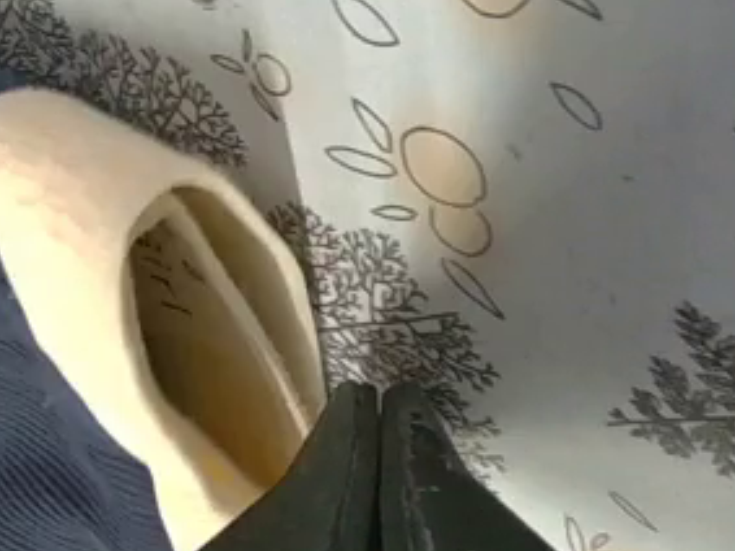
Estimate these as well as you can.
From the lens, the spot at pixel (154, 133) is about 155 millimeters away.
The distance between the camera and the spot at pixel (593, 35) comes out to 102 millimeters.
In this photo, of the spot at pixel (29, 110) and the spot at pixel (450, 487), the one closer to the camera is the spot at pixel (450, 487).
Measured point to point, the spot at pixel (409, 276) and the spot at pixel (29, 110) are 53 millimeters apart.
